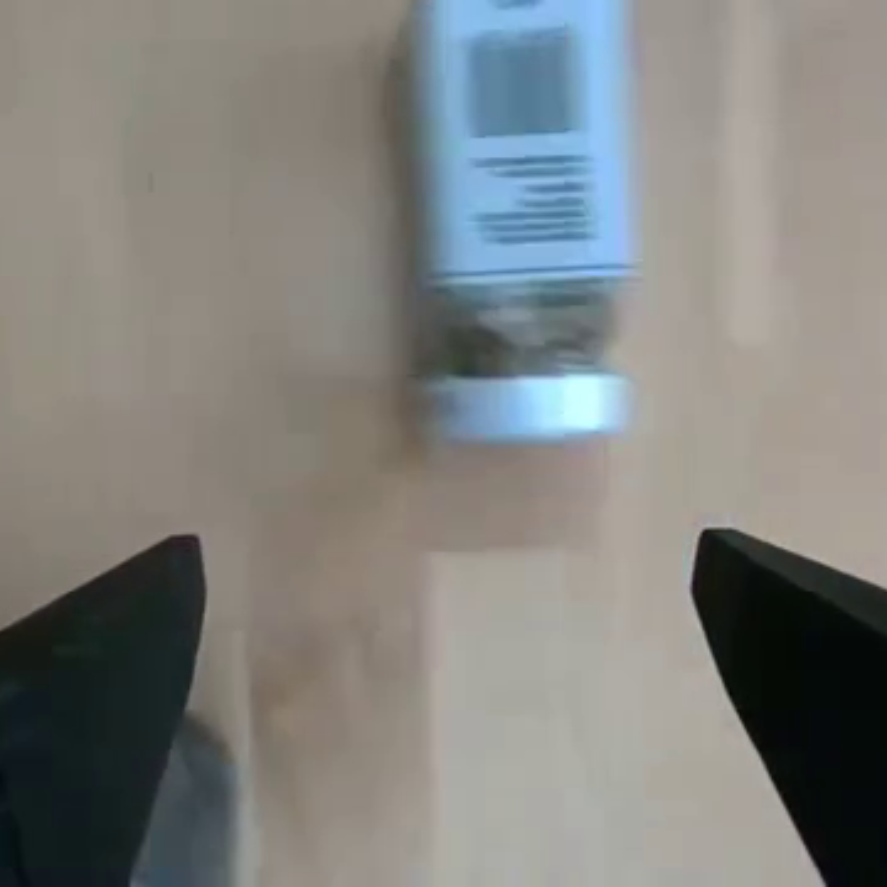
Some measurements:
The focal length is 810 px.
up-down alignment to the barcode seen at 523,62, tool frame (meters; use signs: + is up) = 0.071
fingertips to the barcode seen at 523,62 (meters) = 0.114
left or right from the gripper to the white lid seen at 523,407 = right
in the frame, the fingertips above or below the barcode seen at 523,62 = below
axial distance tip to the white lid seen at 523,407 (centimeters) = 6.6
